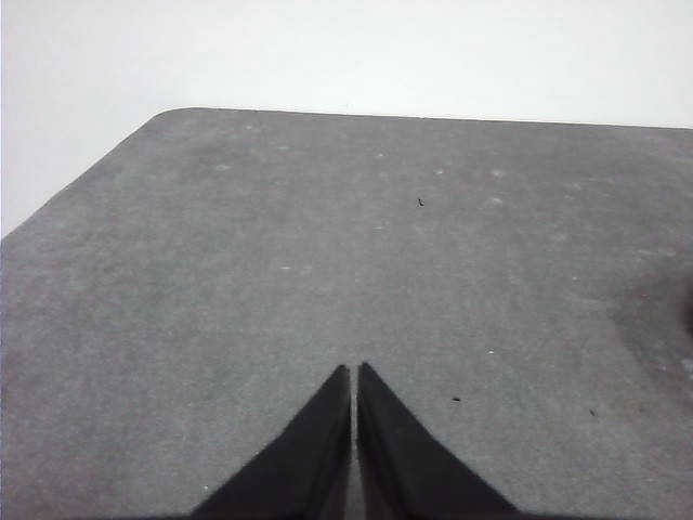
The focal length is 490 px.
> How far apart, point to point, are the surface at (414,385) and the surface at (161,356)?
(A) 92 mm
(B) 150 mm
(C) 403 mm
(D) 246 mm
B
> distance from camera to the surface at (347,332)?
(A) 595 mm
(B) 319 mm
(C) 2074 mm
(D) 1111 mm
B
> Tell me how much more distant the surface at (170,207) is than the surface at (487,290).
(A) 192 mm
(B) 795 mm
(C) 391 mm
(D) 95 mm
D
